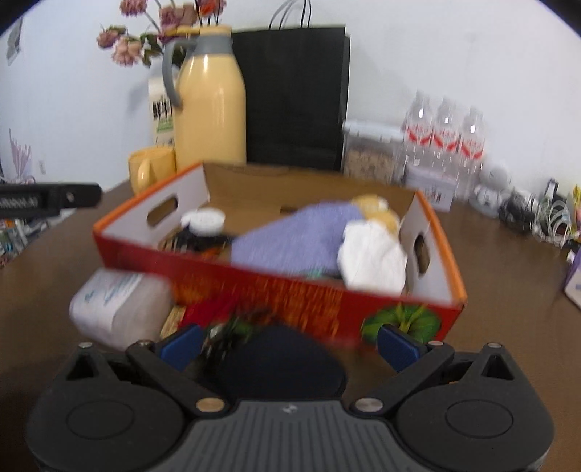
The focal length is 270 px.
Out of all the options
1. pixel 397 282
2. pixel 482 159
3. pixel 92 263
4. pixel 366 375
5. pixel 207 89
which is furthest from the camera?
pixel 482 159

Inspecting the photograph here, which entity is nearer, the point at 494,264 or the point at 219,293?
the point at 219,293

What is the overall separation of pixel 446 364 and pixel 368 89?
60.5 centimetres

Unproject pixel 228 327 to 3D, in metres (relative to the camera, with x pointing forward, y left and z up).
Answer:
(0.177, 0.043, -0.044)

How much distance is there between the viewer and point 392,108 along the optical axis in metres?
0.503

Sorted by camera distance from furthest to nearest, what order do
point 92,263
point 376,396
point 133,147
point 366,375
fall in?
point 133,147 > point 92,263 > point 366,375 > point 376,396

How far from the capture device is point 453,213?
1.522ft

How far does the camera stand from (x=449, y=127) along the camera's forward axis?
0.454 m

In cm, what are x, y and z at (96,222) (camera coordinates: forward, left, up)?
(37.2, 33.6, 6.8)

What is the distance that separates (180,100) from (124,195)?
0.228m

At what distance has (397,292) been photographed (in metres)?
0.228

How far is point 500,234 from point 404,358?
1.611ft

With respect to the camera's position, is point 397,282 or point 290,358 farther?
point 397,282

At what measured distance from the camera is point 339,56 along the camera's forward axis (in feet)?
1.243

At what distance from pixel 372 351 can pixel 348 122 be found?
0.438m

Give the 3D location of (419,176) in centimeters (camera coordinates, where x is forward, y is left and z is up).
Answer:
(45.2, -24.1, 16.2)

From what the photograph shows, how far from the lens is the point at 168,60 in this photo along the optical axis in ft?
0.984

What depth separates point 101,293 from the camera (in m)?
0.184

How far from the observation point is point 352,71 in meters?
0.481

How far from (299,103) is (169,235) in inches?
13.80

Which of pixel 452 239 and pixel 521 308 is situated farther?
pixel 452 239

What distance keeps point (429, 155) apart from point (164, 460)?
61.1 centimetres

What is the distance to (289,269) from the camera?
0.208 m
